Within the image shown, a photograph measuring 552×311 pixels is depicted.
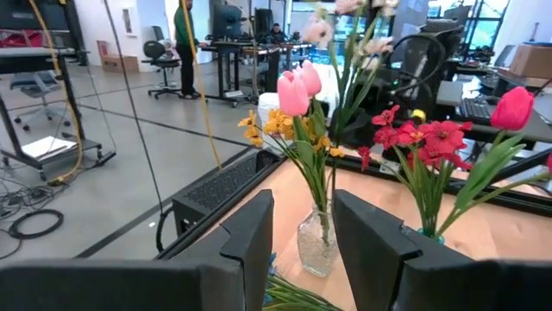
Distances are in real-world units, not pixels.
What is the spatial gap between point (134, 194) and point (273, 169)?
1898mm

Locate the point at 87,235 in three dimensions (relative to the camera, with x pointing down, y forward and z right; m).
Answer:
(0.506, 1.820, -1.254)

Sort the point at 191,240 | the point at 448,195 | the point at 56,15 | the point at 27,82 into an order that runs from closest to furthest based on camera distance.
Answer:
the point at 191,240 < the point at 448,195 < the point at 56,15 < the point at 27,82

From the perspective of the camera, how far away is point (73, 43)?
2611 millimetres

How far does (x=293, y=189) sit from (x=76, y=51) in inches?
111.99

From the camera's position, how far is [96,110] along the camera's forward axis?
4.178 meters

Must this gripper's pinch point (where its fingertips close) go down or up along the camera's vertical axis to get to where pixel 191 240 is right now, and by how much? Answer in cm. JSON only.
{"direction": "down", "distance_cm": 13.8}

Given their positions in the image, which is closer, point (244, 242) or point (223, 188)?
point (244, 242)

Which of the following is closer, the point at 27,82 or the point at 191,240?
the point at 191,240

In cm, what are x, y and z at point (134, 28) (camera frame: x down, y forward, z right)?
(-258.1, 553.3, -286.1)

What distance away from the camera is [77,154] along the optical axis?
2756 mm

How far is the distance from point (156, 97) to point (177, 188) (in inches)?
130.98

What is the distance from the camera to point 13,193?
87.64 inches

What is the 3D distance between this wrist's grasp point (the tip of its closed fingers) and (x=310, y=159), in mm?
262

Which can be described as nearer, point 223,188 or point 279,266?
point 279,266

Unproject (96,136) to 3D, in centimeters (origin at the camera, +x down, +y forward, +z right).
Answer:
(-27.0, 336.4, -220.9)

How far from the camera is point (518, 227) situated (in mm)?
634

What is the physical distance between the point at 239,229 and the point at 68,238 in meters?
2.223

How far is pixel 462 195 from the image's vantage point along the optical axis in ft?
1.129

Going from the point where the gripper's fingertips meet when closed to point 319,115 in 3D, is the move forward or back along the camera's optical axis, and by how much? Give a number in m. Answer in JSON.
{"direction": "forward", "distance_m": 0.260}

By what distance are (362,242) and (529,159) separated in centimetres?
82.5

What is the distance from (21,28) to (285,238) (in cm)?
329.9

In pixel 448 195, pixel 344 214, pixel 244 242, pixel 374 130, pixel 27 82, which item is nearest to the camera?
pixel 244 242

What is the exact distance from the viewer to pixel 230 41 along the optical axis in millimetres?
4435

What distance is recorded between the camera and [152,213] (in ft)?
6.776

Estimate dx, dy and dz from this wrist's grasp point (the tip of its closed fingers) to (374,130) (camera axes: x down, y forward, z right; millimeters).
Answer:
(-64, 330, 142)

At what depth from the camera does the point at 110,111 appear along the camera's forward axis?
162.90 inches
